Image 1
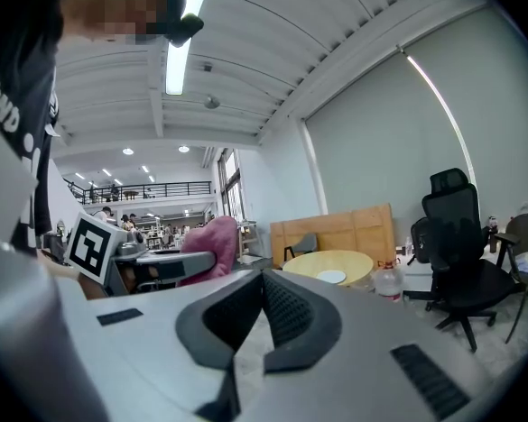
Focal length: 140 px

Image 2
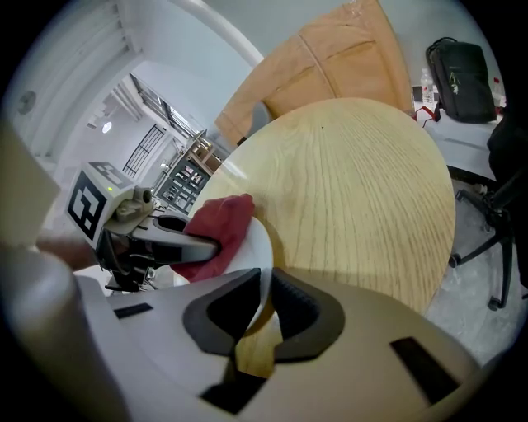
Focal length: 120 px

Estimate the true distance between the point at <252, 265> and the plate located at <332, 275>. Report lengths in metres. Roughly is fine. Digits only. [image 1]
2.0
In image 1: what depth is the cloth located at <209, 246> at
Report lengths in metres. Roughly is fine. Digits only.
0.2
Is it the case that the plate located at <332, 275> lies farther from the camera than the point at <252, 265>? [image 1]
no
